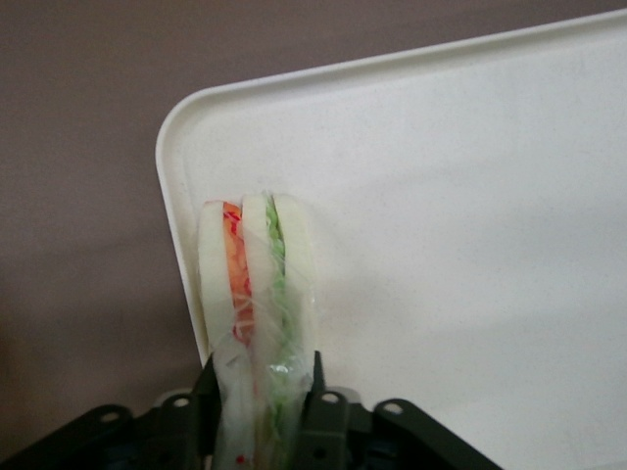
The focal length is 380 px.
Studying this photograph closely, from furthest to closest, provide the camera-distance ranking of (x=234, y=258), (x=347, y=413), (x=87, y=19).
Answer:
(x=87, y=19)
(x=234, y=258)
(x=347, y=413)

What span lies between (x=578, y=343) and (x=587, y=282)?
3.5 cm

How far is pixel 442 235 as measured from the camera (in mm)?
209

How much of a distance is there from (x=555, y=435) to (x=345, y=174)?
192mm

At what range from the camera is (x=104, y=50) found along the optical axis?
0.654ft

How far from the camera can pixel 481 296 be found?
0.694ft

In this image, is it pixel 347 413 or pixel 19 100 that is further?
pixel 19 100

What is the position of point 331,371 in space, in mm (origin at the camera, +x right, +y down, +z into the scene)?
(9, 73, 211)

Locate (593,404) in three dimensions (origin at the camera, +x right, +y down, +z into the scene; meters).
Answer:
(0.159, 0.095, 0.217)

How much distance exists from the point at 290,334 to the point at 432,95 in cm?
14.8

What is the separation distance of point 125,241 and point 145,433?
0.126 metres

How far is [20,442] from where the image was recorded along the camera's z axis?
0.210m

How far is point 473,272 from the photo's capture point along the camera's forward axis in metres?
0.211

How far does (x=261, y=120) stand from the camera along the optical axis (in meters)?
0.202

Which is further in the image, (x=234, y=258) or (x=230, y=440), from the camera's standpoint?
(x=234, y=258)

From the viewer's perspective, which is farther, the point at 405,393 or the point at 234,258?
the point at 405,393

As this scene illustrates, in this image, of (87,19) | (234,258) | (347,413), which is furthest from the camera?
(87,19)

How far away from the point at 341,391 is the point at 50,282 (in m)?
0.177

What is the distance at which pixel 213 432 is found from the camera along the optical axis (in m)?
0.121

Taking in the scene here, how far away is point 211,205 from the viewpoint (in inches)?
7.52

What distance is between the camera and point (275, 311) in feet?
0.490

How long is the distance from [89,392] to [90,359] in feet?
0.060

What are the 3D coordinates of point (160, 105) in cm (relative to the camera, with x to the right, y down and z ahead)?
(-8.3, -7.2, 20.2)
